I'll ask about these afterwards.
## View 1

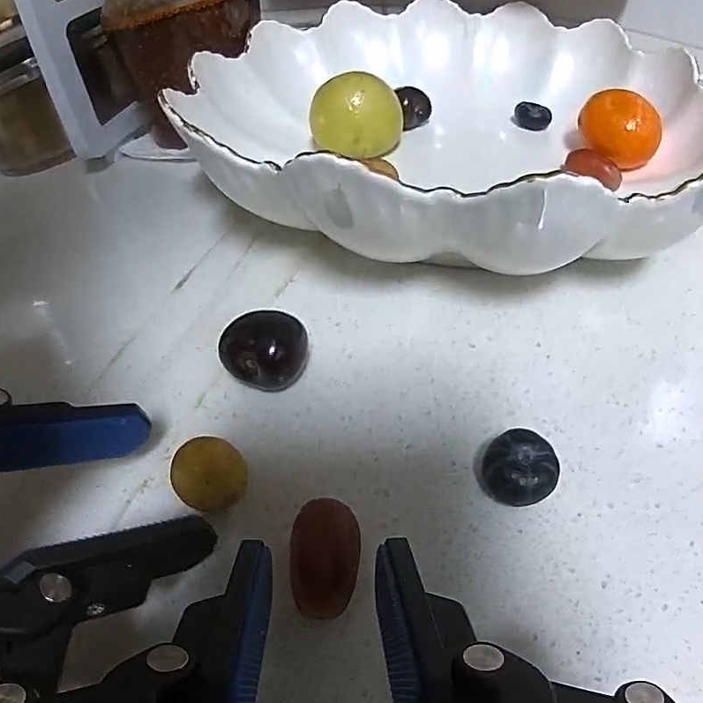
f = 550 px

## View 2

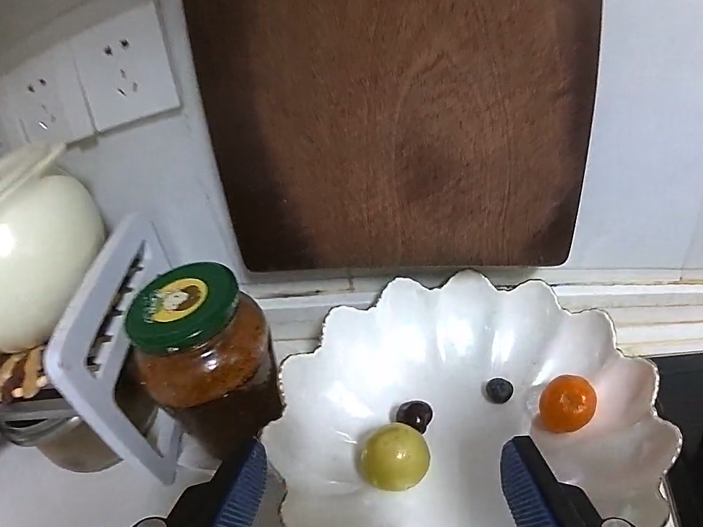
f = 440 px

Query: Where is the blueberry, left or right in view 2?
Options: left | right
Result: right
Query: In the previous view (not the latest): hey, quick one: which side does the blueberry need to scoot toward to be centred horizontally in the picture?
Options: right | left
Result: left
